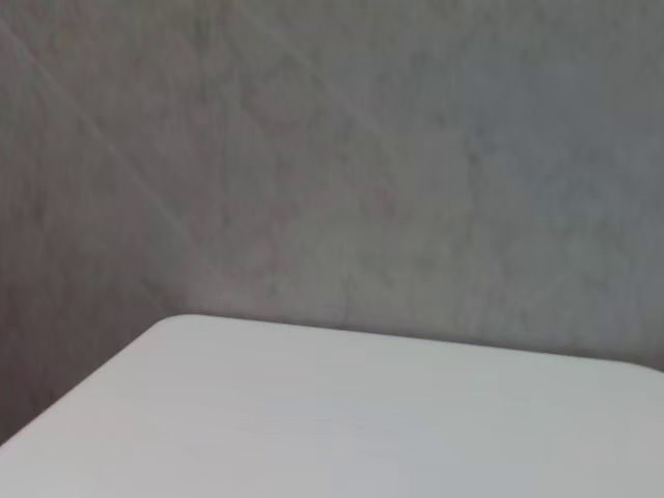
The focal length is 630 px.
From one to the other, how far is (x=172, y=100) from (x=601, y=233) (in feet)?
1.164

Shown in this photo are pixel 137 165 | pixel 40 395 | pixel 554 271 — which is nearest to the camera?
pixel 554 271

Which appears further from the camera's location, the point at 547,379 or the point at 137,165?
the point at 137,165

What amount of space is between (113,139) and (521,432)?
1.317ft

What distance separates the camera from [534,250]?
0.488 metres

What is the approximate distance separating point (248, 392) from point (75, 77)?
314 millimetres

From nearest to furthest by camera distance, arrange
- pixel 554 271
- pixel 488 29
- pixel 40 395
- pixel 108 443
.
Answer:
pixel 108 443, pixel 488 29, pixel 554 271, pixel 40 395

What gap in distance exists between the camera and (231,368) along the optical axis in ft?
1.559

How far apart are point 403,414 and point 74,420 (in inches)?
8.32

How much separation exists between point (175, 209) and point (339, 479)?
295mm

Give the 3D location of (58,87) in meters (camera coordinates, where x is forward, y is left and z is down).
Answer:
(0.553, 0.231, -0.143)

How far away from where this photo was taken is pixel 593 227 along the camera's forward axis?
473 millimetres

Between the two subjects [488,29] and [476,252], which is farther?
[476,252]

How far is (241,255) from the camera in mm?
550

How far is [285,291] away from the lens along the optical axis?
1.804ft

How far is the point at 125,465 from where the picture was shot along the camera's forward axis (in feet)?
1.189

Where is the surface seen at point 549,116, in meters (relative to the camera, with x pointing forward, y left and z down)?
(0.458, -0.161, -0.097)

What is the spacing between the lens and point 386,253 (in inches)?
20.40

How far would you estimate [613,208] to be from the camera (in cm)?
46.5

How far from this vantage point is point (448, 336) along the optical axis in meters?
0.528

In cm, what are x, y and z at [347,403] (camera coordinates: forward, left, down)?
(42.8, -1.5, 10.2)

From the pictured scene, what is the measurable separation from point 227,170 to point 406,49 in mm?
175

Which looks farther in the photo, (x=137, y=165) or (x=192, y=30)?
(x=137, y=165)
